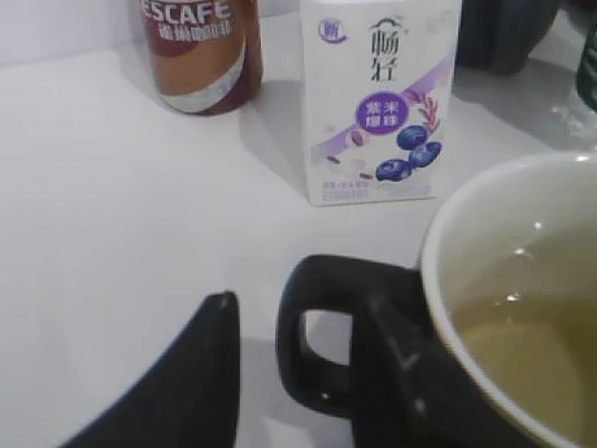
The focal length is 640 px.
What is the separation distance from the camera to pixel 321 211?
0.872 feet

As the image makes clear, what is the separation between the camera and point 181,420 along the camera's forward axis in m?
0.079

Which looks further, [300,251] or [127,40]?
[127,40]

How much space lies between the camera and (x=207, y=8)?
273 mm

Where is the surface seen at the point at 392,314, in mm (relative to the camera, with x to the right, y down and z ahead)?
(16, 15, 108)

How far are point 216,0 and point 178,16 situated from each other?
0.059 feet

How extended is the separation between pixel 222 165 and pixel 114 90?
9.0 centimetres

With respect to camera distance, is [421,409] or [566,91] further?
[566,91]

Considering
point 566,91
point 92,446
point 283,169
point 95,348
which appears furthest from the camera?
point 566,91

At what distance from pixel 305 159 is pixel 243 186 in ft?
0.119

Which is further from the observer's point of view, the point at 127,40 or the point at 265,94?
the point at 127,40

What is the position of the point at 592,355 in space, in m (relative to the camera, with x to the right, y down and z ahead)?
(0.075, 0.033, 0.170)

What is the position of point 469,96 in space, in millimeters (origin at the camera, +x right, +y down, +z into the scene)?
(86, -64, 321)

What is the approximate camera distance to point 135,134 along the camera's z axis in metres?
0.306

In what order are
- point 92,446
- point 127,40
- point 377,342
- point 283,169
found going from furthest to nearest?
point 127,40
point 283,169
point 377,342
point 92,446

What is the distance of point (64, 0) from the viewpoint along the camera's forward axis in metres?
0.340

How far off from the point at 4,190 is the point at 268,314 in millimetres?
138

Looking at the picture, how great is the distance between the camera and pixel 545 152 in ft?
0.951

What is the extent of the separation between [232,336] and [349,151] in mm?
150

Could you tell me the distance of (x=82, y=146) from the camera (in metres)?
0.300

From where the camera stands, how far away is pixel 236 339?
11.2 cm

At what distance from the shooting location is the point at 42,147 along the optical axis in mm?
300

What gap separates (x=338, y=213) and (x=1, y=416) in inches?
5.51
